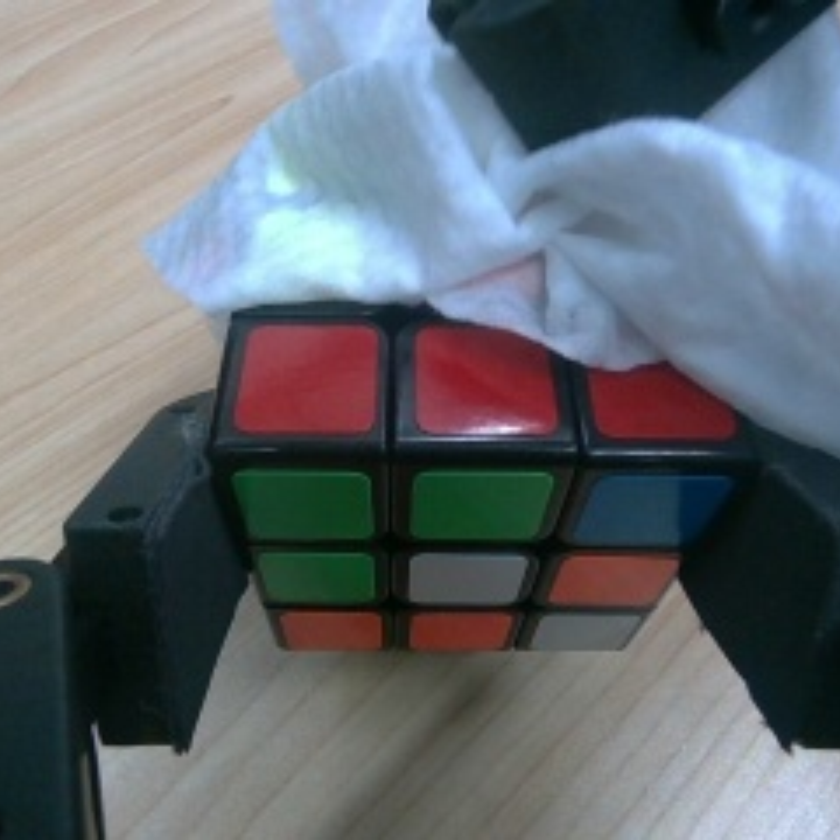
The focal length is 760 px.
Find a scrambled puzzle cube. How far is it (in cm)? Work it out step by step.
Location: (470, 484)
Edge pixels: (215, 477), (747, 477)
Apparent size = 747 − 215 = 532 px
Actual size ≈ 5.0 cm
Depth = focal length × actual size ÷ apparent size = 760 × 5.0 ÷ 532 = 7.1 cm
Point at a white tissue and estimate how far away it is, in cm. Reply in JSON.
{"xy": [708, 246], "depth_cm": 7.2}
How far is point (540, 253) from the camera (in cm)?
7.9
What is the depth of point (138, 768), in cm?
13.7
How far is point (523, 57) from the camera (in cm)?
7.2
